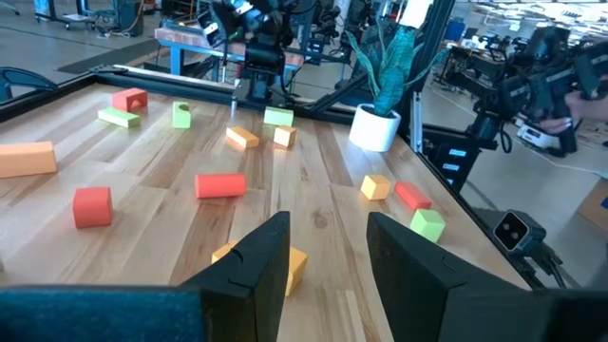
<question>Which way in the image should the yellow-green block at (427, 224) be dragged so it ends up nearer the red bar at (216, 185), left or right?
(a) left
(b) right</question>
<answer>(a)</answer>
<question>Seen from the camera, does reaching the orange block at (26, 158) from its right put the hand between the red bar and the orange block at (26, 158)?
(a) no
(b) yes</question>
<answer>(b)</answer>
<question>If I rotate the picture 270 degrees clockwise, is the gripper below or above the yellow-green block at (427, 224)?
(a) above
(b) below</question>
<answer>(b)</answer>
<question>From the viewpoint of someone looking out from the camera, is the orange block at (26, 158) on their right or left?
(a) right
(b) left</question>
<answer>(b)</answer>
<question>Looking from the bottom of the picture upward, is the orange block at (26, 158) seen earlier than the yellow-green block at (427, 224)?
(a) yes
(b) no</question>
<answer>(b)</answer>
